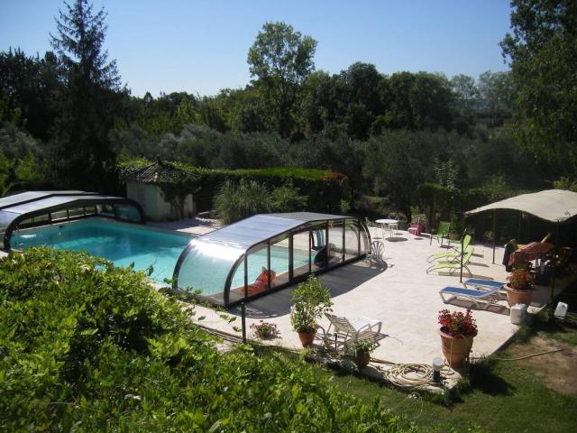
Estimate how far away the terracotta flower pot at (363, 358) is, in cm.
795.7
